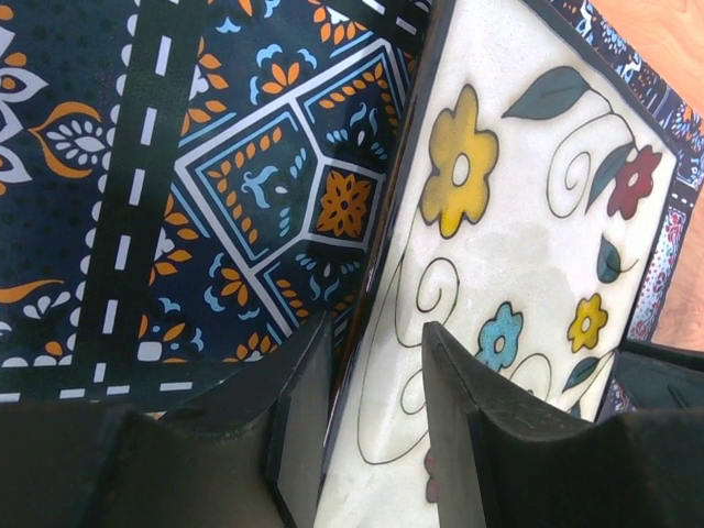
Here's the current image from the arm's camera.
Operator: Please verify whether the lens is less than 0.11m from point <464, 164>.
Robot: no
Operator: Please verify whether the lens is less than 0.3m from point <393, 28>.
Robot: yes
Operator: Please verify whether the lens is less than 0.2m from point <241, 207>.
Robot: yes
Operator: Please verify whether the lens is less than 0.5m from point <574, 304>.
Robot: yes
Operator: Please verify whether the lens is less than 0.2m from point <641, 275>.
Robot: no
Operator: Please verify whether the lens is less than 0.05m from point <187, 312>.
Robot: no
